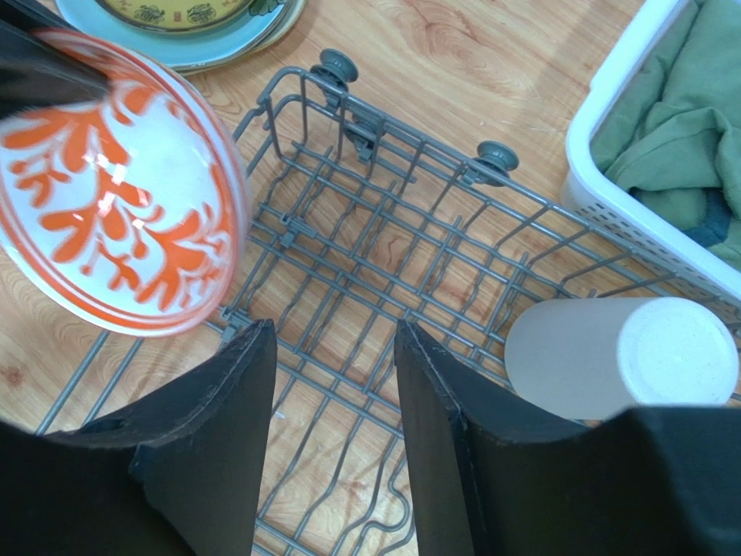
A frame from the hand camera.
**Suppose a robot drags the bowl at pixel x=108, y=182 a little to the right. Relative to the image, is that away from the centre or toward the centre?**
toward the centre

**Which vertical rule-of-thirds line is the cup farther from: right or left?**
left

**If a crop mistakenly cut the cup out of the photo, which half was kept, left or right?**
left

